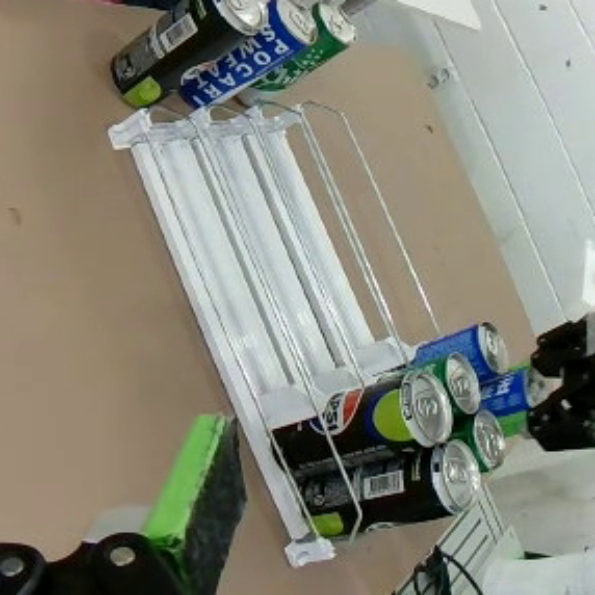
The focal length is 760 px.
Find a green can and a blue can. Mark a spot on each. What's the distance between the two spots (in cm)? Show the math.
Green can: pixel (338, 32), depth ≈ 67.8 cm
Blue can: pixel (286, 36), depth ≈ 61.8 cm
Offset across the image ≈ 4.7 cm
Depth offset = 67.8 - 61.8 = 6.0 cm
Straight-line distance = √(offset across the image² + depth offset²) = √(4.7² + 6.0²) = 7.6 cm
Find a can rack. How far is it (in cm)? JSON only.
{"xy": [281, 319], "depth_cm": 64.8}
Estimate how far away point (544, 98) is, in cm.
136.2
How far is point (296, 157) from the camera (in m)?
0.79
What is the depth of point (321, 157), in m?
0.81
